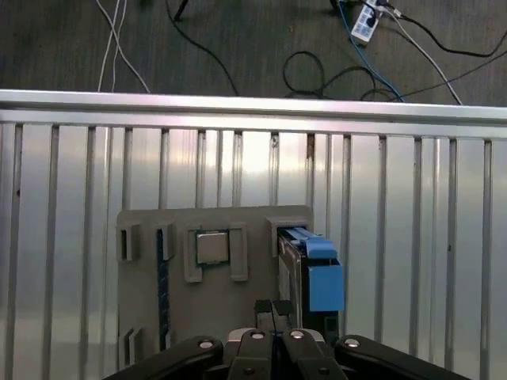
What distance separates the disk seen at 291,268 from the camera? 216 millimeters
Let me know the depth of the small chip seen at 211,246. 322 millimeters
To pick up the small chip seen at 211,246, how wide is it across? 31 millimeters
